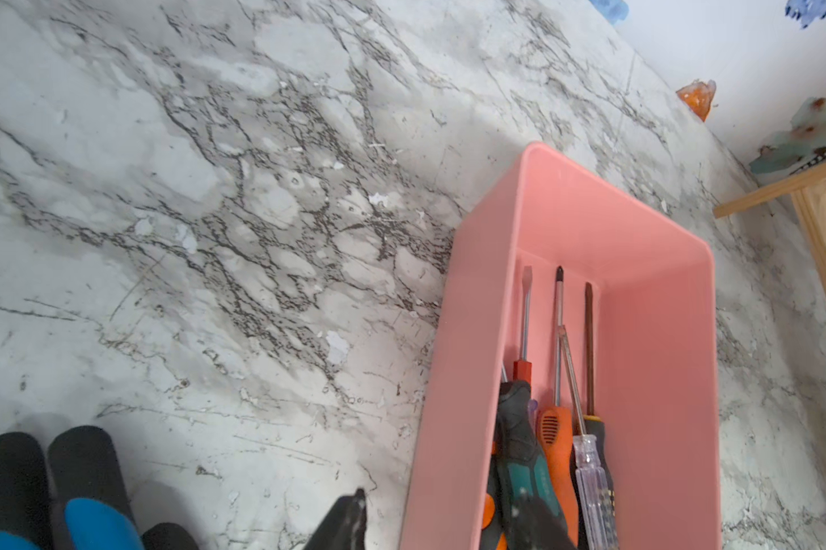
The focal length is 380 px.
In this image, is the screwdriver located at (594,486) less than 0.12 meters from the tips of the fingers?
No.
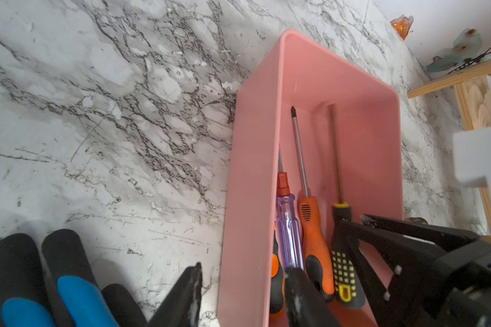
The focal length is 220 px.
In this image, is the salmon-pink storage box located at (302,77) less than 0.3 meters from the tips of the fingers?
Yes.
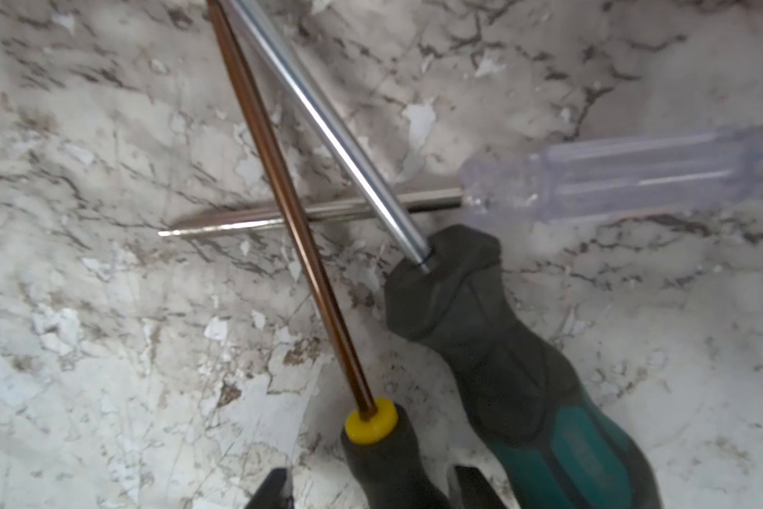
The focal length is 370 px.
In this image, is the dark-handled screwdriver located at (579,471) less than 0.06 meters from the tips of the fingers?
Yes.
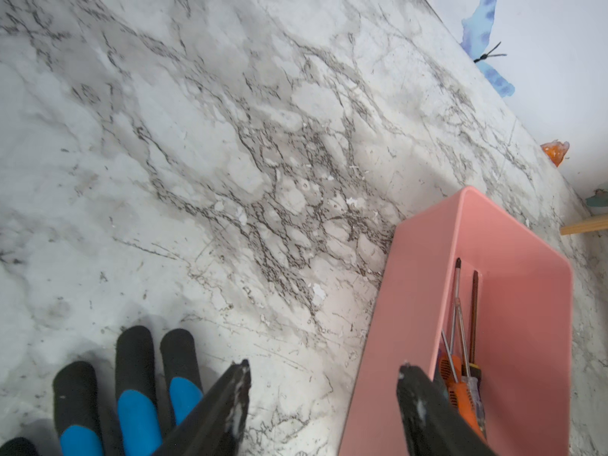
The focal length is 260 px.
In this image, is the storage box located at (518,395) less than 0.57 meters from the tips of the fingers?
Yes.
